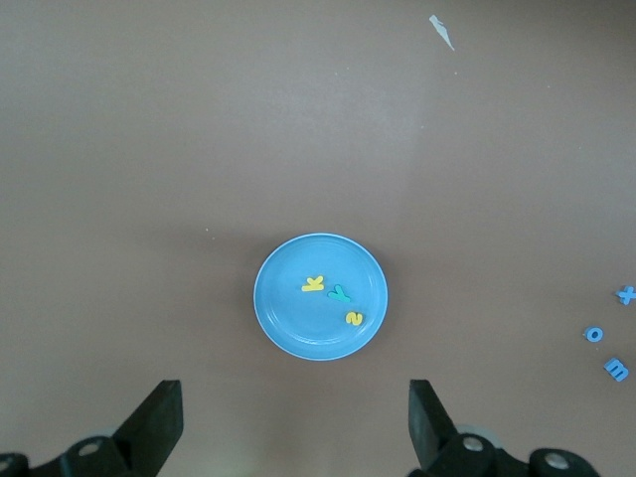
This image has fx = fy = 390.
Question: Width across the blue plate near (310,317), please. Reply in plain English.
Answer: The blue plate near (310,317) has a width of 7.8 inches.

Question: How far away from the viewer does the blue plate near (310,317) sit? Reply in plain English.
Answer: Measured from the camera, the blue plate near (310,317) is 23.4 inches away.

